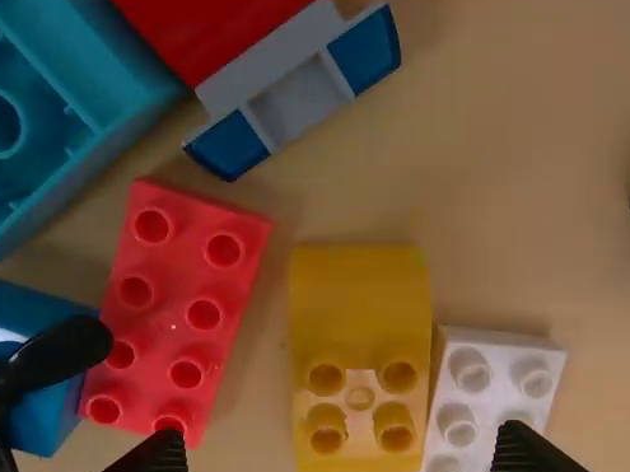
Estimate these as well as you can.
Question: With y measured downward from the top of the image, whose center has the lower y number, the white brick located at (475, 433) or the red brick located at (176, 304)?
Answer: the red brick

Question: Seen from the camera, which direction should I sweep my arm to get from the white brick located at (475, 433) over to the red brick located at (176, 304): left or right?
Answer: left

Question: If one person said the curved yellow brick located at (360, 356) is left of the white brick located at (475, 433) and another said the white brick located at (475, 433) is left of the curved yellow brick located at (360, 356), which claim would be wrong, the first claim or the second claim?
Answer: the second claim

Question: If the camera had to dodge the red brick located at (176, 304), which way should it dodge, left or right?
Answer: right

